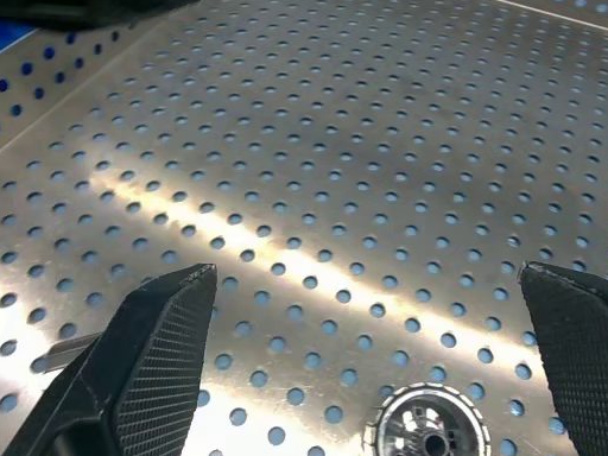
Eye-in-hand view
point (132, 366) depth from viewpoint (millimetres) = 64
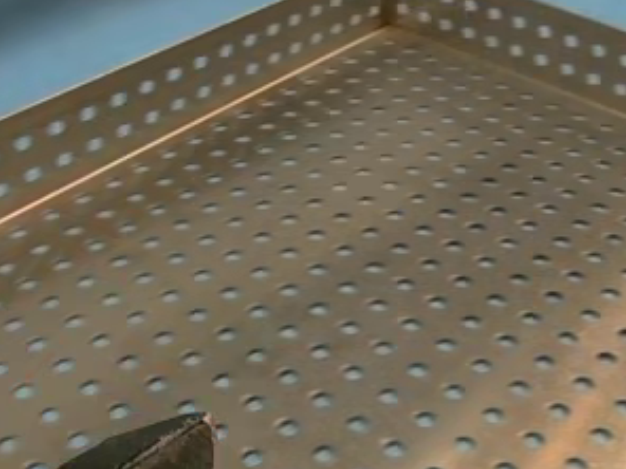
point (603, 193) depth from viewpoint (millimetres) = 353
